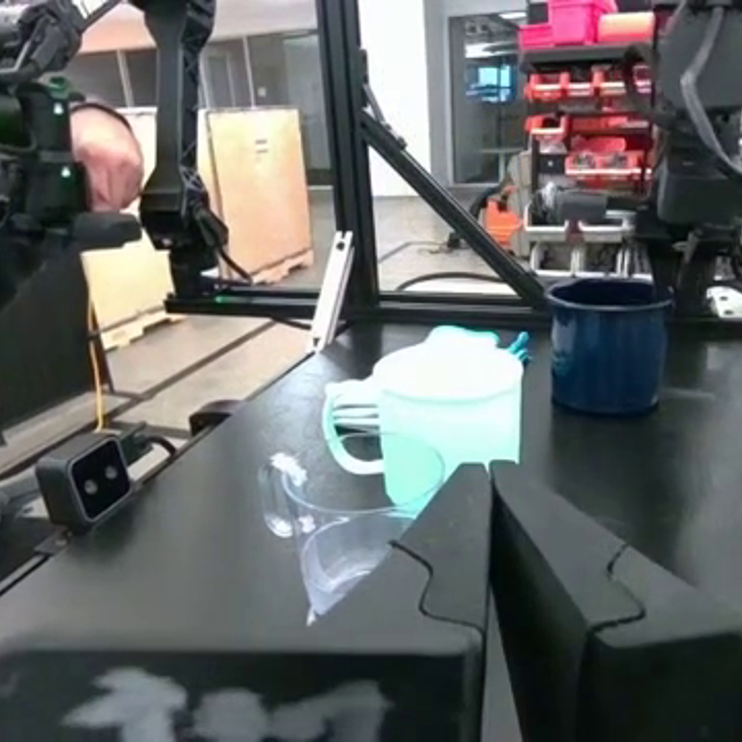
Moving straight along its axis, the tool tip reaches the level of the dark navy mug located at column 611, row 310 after 38.6 cm.
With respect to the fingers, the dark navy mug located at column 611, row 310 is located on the right.
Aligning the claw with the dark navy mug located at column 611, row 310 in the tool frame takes 13.0 cm to the right and 7.4 cm down.
